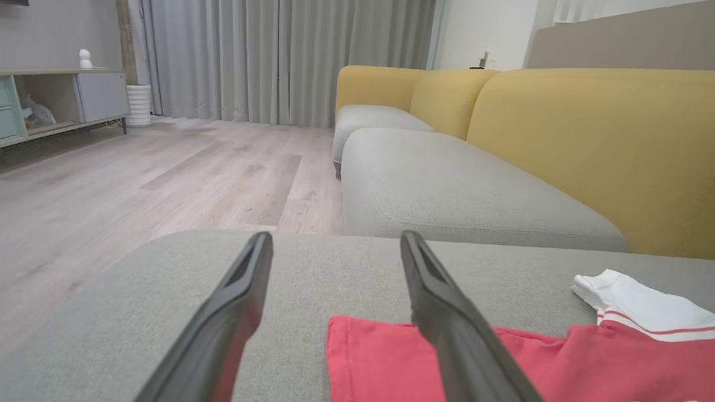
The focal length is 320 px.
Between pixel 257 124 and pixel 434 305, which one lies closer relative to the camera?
pixel 434 305

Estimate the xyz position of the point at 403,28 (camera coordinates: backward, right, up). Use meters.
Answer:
(-3.461, 0.467, 1.798)

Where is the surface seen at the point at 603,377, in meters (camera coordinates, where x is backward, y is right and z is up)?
(-0.239, 0.185, -0.133)

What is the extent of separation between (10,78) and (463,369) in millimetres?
2331

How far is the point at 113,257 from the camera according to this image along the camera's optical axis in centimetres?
95.4

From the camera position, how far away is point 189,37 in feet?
10.687

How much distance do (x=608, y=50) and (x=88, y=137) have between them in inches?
123.61

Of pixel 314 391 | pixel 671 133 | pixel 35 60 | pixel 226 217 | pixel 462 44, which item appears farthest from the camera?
pixel 462 44

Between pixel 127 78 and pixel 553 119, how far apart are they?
126.36 inches

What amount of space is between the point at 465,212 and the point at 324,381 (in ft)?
1.686

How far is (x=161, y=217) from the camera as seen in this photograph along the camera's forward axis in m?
1.243

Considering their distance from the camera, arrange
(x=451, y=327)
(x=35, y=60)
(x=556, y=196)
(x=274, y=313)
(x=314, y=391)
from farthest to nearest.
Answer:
(x=35, y=60), (x=556, y=196), (x=274, y=313), (x=314, y=391), (x=451, y=327)

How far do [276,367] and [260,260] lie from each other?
0.187 meters

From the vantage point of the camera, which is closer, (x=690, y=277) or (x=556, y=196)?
(x=690, y=277)

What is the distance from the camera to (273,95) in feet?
11.609

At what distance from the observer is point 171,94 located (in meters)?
3.413

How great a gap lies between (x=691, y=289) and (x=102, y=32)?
363.3 centimetres

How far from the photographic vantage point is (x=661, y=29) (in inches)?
40.94

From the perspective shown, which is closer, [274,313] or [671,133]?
[274,313]

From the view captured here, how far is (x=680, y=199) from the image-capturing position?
0.649 metres

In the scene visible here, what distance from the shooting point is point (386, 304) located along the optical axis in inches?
12.40

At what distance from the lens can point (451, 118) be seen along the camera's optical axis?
185.8 cm

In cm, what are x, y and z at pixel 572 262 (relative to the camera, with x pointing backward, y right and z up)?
(-44.5, 29.0, -8.3)
